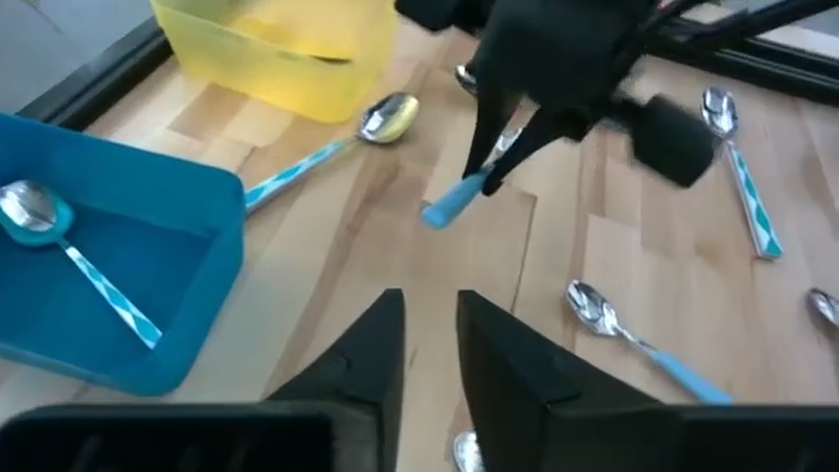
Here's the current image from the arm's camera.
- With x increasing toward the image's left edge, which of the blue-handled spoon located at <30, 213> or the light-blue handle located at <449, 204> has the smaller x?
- the light-blue handle
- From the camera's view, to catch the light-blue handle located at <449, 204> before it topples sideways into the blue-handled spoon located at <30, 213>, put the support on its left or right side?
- left
